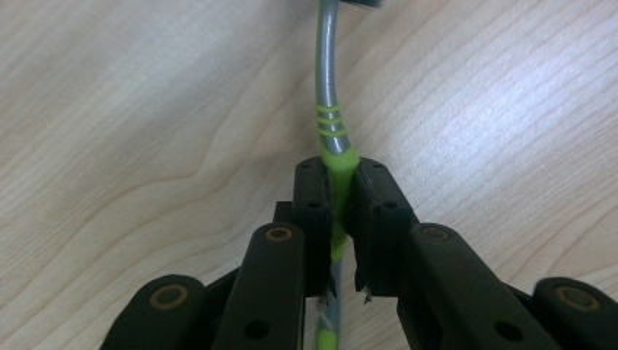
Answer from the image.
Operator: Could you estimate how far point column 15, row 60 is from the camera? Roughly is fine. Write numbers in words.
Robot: eleven centimetres
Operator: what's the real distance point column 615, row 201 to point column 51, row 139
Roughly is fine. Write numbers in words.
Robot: twenty-one centimetres
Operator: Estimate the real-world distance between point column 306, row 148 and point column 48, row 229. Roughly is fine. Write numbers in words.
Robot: eleven centimetres
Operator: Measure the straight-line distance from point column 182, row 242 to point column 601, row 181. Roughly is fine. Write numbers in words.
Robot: sixteen centimetres
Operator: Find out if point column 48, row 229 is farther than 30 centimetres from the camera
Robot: no
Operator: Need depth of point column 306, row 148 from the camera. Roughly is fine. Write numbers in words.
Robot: eleven centimetres
